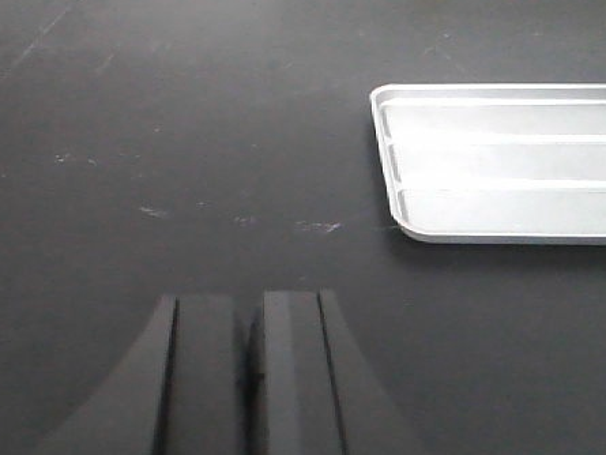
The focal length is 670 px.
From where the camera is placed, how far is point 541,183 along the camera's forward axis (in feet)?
1.225

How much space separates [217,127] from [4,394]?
211mm

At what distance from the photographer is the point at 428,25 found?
54.0cm

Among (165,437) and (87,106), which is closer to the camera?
(165,437)

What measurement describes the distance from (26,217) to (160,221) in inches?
2.81

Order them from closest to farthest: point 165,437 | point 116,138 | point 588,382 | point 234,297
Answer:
1. point 165,437
2. point 588,382
3. point 234,297
4. point 116,138

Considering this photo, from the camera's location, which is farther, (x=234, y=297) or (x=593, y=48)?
(x=593, y=48)

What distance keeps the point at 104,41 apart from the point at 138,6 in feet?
0.256

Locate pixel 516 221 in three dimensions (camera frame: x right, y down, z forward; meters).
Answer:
(0.106, -0.004, 0.350)

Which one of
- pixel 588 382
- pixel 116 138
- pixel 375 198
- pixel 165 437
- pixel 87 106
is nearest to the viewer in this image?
pixel 165 437

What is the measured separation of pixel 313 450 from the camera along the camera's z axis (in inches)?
3.14

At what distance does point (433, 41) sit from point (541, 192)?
19.5 centimetres

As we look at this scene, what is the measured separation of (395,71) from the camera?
47.7cm

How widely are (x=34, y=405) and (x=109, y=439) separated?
0.677ft

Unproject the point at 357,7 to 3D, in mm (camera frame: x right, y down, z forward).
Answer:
(47, -189, 570)

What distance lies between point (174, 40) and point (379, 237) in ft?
0.907

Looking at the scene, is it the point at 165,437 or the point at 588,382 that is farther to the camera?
the point at 588,382

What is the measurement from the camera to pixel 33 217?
13.64 inches

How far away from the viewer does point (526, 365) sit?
0.926 ft

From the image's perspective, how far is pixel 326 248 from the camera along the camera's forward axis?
13.07 inches

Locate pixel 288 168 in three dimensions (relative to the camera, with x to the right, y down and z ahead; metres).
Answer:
(-0.008, -0.034, 0.385)

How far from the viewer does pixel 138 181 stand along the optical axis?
0.372m

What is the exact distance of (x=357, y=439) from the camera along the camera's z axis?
8.1 cm
